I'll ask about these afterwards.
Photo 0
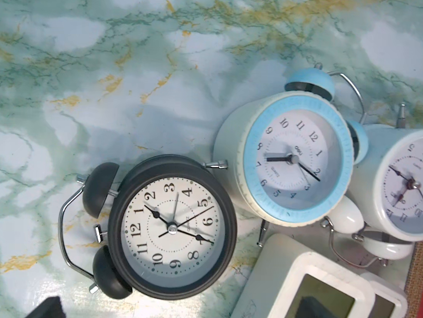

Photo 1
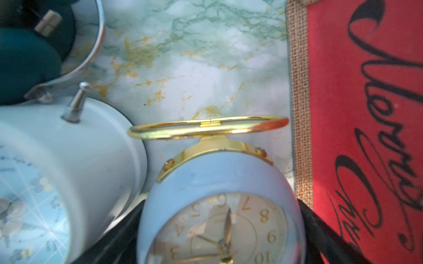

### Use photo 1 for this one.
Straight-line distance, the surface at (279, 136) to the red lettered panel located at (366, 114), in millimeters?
49

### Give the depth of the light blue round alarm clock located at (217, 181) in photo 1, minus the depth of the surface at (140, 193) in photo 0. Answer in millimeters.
-100

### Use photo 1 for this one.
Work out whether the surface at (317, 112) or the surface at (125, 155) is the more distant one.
surface at (317, 112)

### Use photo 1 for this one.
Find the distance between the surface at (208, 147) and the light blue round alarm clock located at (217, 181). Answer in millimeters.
18

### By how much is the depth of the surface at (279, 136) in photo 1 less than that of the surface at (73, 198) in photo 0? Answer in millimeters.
67

